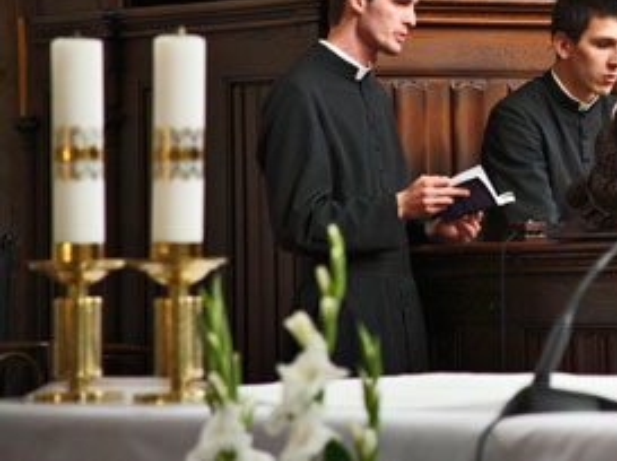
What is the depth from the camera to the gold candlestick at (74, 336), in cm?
478.5
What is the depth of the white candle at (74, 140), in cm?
447.7
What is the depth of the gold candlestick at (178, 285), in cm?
464.0
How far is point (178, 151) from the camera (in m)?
4.33
